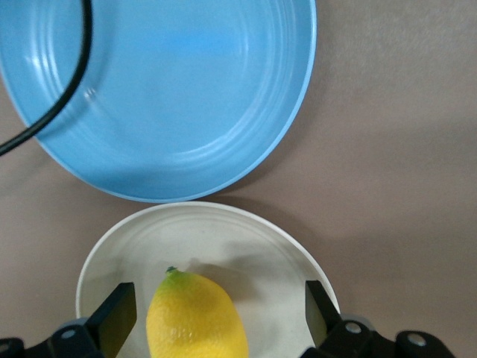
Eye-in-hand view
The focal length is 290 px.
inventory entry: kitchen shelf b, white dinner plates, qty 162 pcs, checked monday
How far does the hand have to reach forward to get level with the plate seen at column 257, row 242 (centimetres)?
3
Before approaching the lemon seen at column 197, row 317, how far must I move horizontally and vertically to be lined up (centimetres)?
left by 1, down by 2
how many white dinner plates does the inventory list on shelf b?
162 pcs
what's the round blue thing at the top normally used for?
serving food
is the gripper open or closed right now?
the gripper is open.
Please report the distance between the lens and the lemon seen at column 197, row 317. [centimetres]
17
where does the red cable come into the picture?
the cable is black, not red; it comes in from the left
